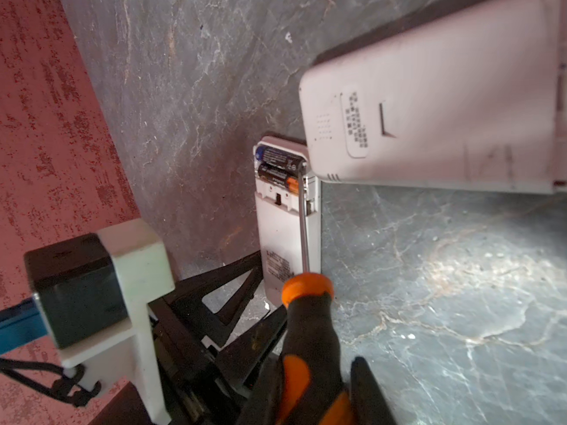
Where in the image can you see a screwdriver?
(308, 328)

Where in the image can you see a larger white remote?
(463, 111)

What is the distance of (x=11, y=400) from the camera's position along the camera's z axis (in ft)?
1.76

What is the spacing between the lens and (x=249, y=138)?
22.3 cm

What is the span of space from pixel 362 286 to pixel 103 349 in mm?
130

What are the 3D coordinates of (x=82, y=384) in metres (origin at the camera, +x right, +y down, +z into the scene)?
(-0.090, 0.073, 0.143)

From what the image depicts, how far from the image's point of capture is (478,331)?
0.12 metres

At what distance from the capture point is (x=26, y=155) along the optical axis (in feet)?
1.90

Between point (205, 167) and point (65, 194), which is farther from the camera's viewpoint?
point (65, 194)

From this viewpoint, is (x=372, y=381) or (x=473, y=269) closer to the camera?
(x=372, y=381)

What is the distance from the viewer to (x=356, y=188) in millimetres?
156

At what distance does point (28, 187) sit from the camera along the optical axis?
575mm

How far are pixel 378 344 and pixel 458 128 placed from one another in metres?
0.14

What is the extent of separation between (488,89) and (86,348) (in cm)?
16.8

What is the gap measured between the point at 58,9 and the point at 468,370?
859 millimetres

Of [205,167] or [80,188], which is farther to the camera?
[80,188]

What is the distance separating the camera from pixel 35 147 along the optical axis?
586 millimetres

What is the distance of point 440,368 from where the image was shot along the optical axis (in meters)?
0.15

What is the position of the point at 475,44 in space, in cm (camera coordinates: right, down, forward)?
(5.7, -4.7, 8.1)
